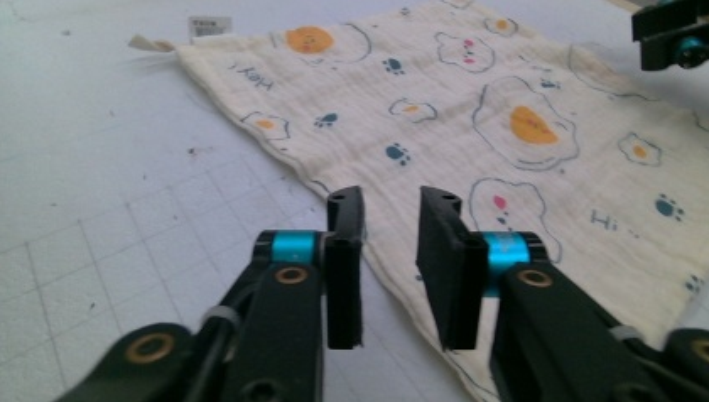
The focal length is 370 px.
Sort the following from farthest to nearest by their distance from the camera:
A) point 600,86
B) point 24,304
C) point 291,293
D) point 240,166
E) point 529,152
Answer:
point 600,86, point 529,152, point 240,166, point 24,304, point 291,293

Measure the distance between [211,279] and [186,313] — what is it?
16 millimetres

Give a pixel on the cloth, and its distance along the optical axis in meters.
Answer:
(470, 107), 0.257 meters

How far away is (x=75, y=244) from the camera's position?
0.516 feet

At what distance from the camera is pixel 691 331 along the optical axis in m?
0.057

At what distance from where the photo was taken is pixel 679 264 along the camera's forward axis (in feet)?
0.626

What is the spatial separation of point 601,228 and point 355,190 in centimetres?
16.4

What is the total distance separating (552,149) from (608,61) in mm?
165

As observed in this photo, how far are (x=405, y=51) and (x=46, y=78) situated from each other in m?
0.245

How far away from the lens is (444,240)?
0.083m

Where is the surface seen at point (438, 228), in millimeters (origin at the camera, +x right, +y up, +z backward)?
(20, -7, -90)

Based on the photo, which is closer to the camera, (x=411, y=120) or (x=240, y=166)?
(x=240, y=166)

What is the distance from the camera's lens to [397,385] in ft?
0.451

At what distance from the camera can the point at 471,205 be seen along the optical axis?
0.199 meters

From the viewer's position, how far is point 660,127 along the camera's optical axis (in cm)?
27.1

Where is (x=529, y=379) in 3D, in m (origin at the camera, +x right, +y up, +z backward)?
(0.029, -0.030, -0.061)

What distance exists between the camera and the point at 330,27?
30.4cm

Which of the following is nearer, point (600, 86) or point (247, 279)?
point (247, 279)
